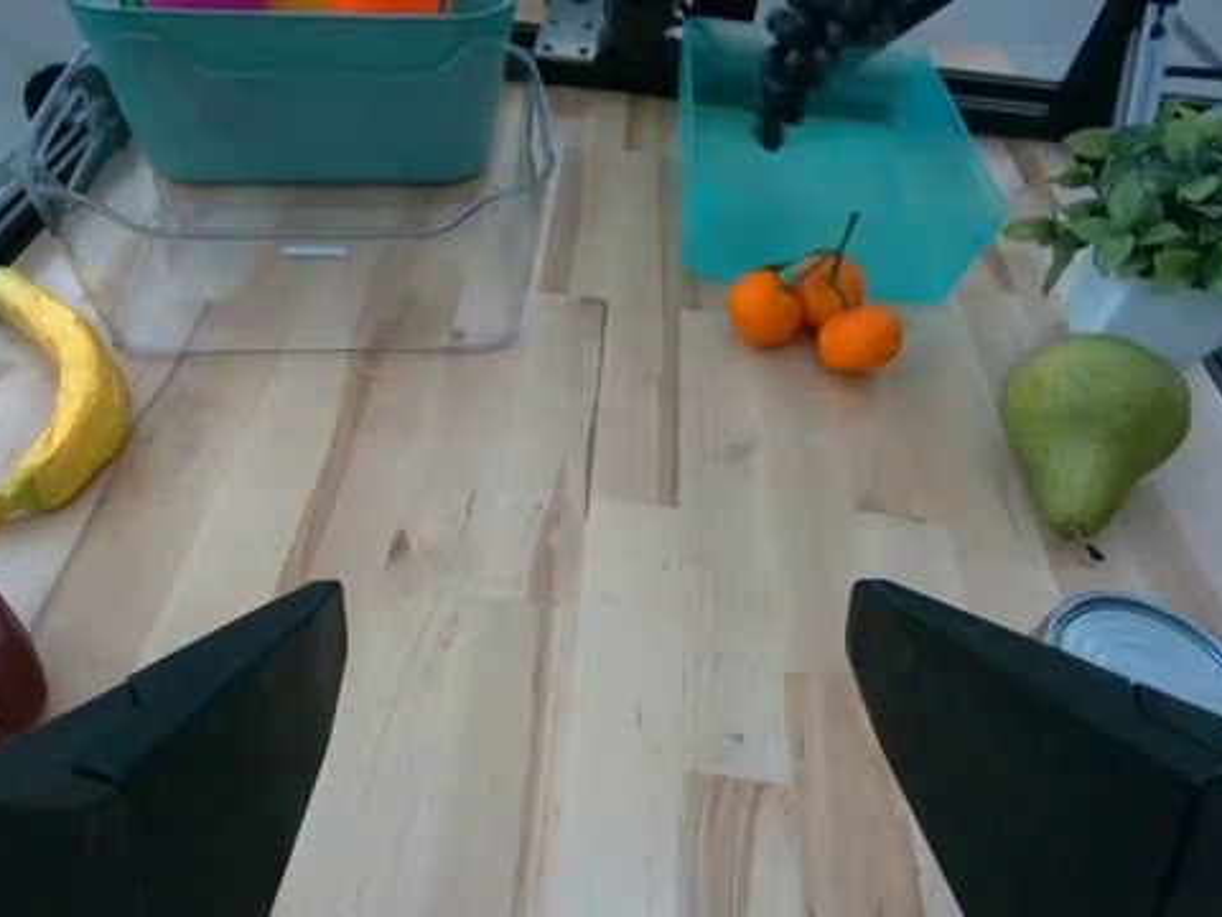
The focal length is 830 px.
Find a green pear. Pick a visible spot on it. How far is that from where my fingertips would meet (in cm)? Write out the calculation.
Where the fingertips would meet: pixel (602, 609), depth ≈ 11.0 cm
Green pear: pixel (1093, 398), depth ≈ 37.8 cm
Ahead = object depth - fingertip depth = 37.8 - 11.0 = 26.8 cm
Right of the fingertips ≈ 25.3 cm
Down from the fingertips ≈ -5.0 cm
Straight-line distance = √(ahead² + right² + down²) = √(26.8² + 25.3² + (-5.0)²) = 37.2 cm
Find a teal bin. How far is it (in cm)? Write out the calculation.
Position in the image: (268, 98)
Opposite edges: (113, 91), (497, 91)
Span in the image = 497 - 113 = 384 px
Actual span ≈ 23.9 cm
Distance = focal length × actual span / span in the image = 830 × 23.9 / 384 = 51.7 cm
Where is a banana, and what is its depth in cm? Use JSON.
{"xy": [75, 447], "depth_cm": 37.5}
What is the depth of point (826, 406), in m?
0.454
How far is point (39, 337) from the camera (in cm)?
41.6
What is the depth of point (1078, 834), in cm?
6.9
